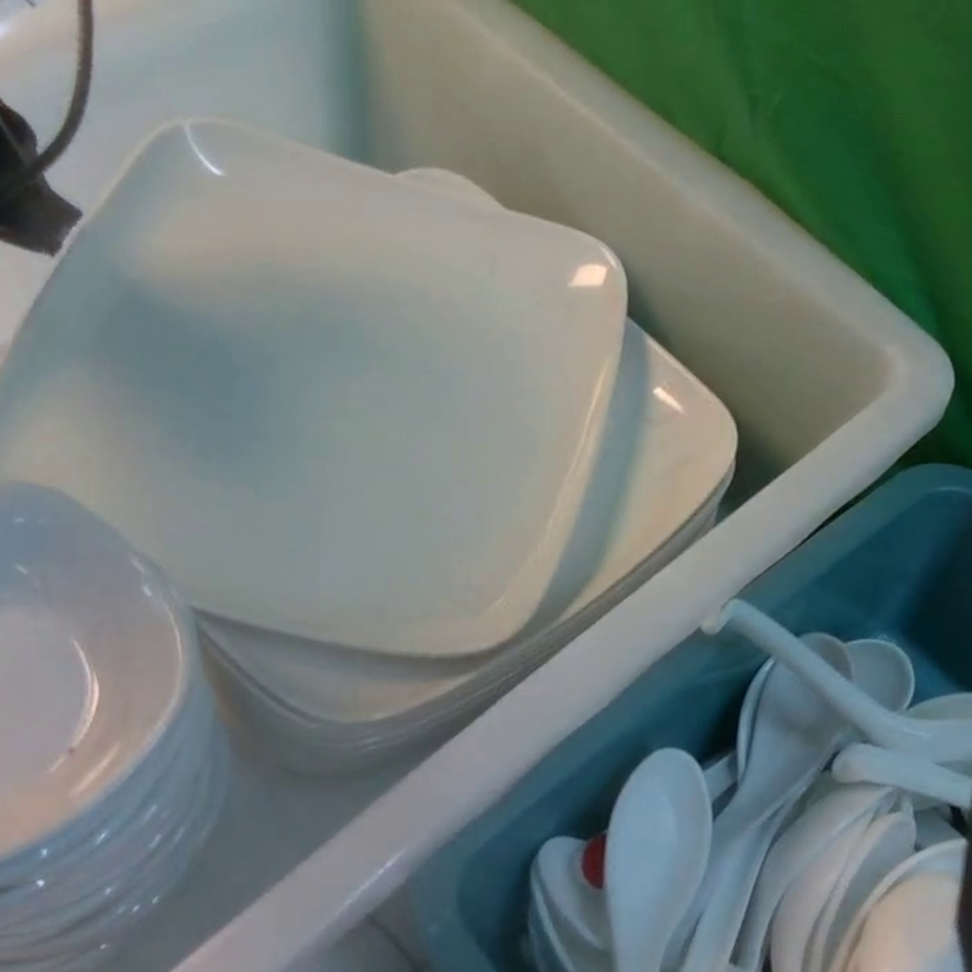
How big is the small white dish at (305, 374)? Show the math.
True span ≈ 24.2 cm
Opposite edges: (32, 308), (588, 482)
Span in pixels = √((588 − 32)² + (482 − 308)²) = 583 px
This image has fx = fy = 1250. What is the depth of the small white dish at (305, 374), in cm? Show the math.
Distance = focal length × true span / span in pixels = 1250 × 24.2 / 583 = 51.9 cm
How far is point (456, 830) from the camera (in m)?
0.377
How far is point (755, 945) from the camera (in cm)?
45.3
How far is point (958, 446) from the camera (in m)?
0.519
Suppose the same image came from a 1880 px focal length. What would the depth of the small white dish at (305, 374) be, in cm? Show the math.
Distance = focal length × true span / span in pixels = 1880 × 24.2 / 583 = 78.0 cm
